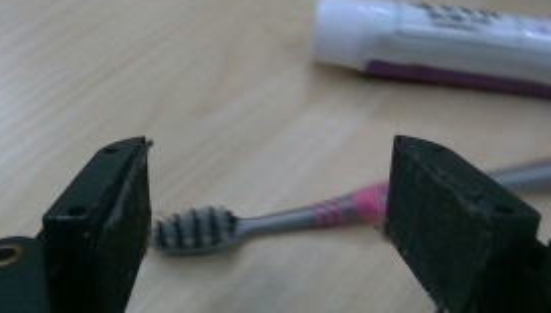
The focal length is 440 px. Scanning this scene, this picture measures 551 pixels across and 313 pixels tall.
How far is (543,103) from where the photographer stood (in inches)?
7.35

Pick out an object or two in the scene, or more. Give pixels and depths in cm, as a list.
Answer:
- toothbrush (253, 223): 15.1 cm

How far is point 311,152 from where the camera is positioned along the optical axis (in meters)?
0.17

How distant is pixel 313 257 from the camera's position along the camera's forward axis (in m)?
0.15

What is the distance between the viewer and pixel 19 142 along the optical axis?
173 mm

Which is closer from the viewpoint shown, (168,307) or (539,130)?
(168,307)

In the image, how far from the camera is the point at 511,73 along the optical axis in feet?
0.57

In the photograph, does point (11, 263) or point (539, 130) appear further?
point (539, 130)

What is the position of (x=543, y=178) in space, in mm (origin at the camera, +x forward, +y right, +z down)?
(156, 90, 7)

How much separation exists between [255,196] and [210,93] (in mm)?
56

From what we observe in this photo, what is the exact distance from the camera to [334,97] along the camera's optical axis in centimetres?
18.9

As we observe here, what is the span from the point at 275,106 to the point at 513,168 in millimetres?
91

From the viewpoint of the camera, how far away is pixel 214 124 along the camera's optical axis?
18.0 cm

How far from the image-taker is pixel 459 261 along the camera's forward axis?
0.08 meters

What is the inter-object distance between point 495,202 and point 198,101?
0.14 meters

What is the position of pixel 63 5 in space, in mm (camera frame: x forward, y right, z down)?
(231, -119, -85)

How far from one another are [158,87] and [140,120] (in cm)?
2.0

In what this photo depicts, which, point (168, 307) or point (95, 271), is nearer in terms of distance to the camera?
point (95, 271)
